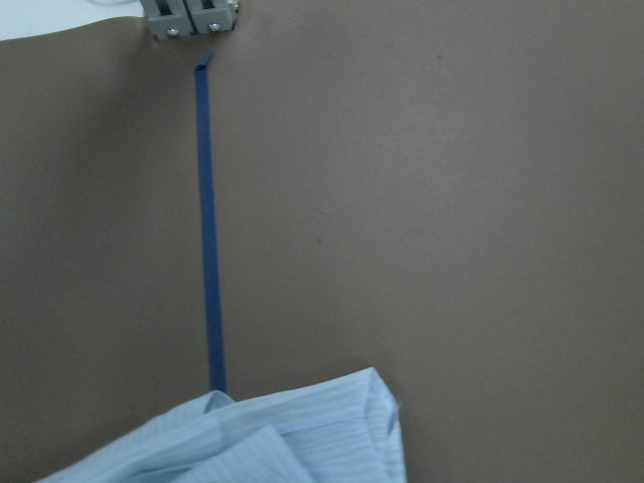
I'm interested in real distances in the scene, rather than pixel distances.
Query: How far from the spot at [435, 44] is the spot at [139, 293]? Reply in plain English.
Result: The distance from the spot at [139, 293] to the spot at [435, 44] is 289mm.
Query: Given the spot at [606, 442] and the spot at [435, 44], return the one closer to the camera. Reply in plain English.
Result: Comparing the spot at [606, 442] with the spot at [435, 44], the nearer to the camera is the spot at [606, 442].
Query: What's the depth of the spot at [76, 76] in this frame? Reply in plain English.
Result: The spot at [76, 76] lies at roughly 369mm from the camera.
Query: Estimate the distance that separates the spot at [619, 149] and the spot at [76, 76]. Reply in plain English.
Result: As the crow flies, the spot at [619, 149] to the spot at [76, 76] is 414mm.
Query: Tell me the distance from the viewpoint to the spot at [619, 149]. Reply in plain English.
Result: The distance from the camera to the spot at [619, 149] is 331mm.
